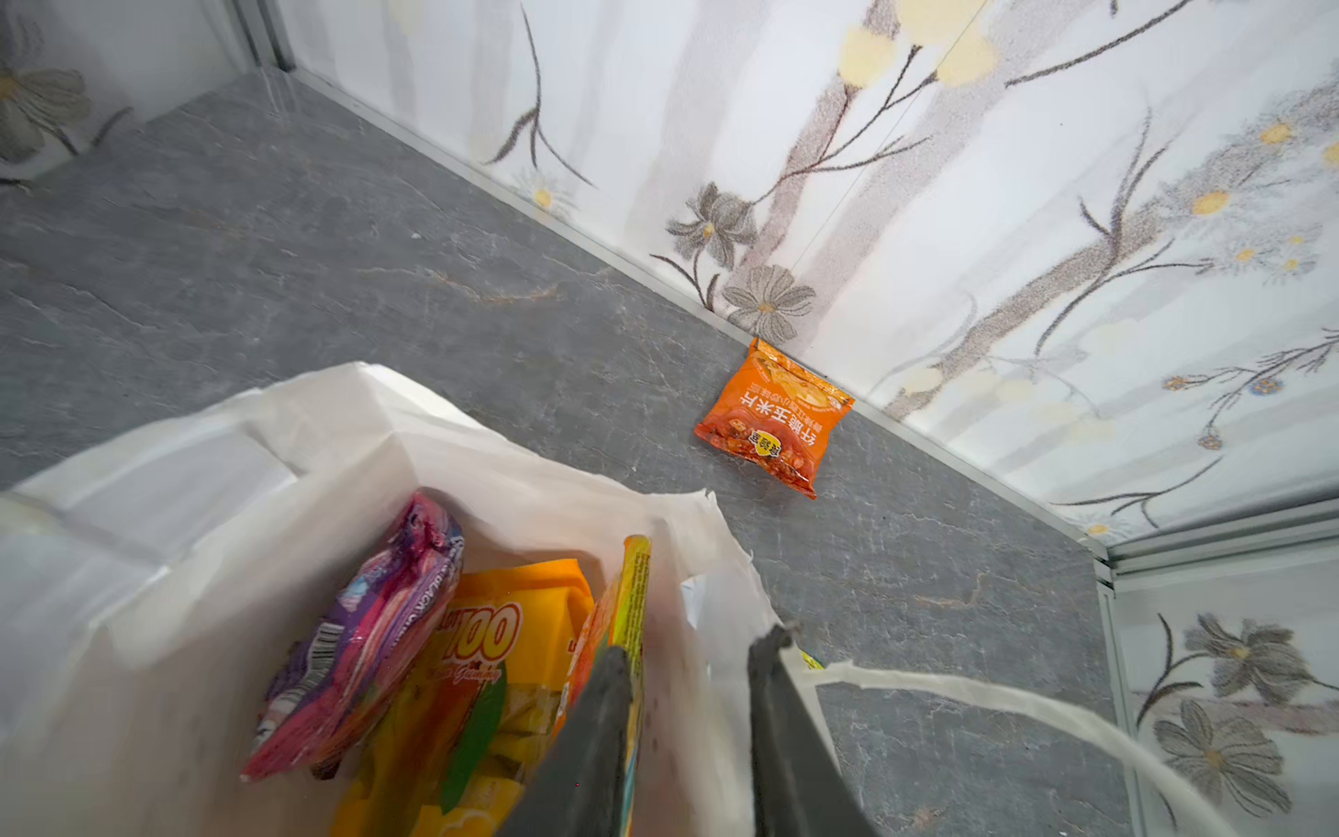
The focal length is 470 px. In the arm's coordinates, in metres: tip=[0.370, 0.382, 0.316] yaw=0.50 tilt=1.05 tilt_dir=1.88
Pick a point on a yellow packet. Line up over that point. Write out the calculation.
Yellow packet: at (507, 646)
Going straight down, the gripper lands at: (549, 701)
Offset right in the image ≈ -0.034 m
Offset up in the image ≈ 0.023 m
Image right, in the arm's axes = (cos(yaw), sin(yaw)) = (cos(0.50), sin(0.50)) = (0.878, 0.479)
Image up, in the arm's axes = (-sin(yaw), cos(yaw)) = (-0.479, 0.878)
Move = offset right · image right + offset up · image up = -0.034 · (0.878, 0.479) + 0.023 · (-0.479, 0.878) = (-0.041, 0.004) m
Goal = tip + move = (0.370, 0.382) + (-0.041, 0.004) = (0.329, 0.386) m
Distance to move = √((-0.041)² + 0.004²) = 0.041 m
Lined up already (within 0.02 m)? 0.041 ≥ 0.02, so no
